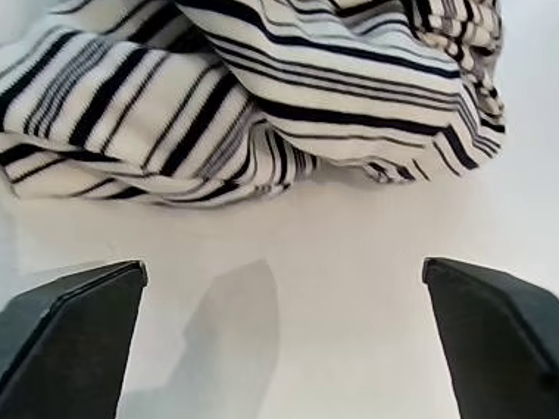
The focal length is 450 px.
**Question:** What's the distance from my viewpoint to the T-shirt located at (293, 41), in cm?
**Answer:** 13 cm

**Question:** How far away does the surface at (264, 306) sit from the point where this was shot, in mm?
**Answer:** 130 mm

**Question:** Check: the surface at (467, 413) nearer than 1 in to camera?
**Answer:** no

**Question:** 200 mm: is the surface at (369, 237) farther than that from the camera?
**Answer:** no

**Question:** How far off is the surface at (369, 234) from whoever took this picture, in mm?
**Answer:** 174 mm

